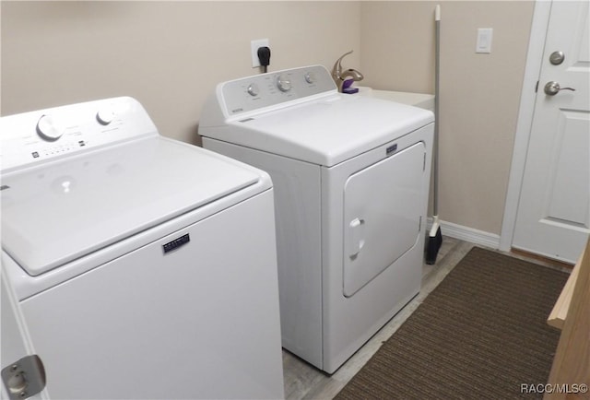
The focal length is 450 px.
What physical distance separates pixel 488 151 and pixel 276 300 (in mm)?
1708

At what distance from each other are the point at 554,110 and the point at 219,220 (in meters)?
1.94

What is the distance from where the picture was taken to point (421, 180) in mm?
1969

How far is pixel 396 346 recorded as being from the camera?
1.98 m

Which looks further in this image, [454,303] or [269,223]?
[454,303]

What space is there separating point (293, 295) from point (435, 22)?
1.71m

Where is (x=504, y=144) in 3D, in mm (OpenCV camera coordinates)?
(1157, -308, 2473)

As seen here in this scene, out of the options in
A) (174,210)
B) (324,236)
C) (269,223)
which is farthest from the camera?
(324,236)

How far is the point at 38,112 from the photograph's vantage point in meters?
1.33

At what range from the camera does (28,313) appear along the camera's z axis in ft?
2.80

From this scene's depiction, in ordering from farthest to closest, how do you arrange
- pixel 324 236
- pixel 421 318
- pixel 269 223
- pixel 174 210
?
pixel 421 318 > pixel 324 236 > pixel 269 223 > pixel 174 210

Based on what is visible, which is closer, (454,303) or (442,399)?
(442,399)

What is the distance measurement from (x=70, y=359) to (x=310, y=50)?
1.96 m

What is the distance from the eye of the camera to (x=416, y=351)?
6.38 ft

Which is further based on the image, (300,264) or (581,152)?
(581,152)

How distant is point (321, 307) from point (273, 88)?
938 millimetres

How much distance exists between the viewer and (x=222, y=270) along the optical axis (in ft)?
3.99

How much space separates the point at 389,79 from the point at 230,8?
1.18 m

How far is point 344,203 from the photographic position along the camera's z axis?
1.57 metres

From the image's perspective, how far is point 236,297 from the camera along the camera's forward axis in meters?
1.28

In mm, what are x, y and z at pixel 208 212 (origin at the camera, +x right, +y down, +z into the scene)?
(-219, 32, 1137)

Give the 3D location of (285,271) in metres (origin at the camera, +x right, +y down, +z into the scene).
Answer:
(-0.04, 0.29, 1.79)

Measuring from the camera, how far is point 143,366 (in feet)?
3.57
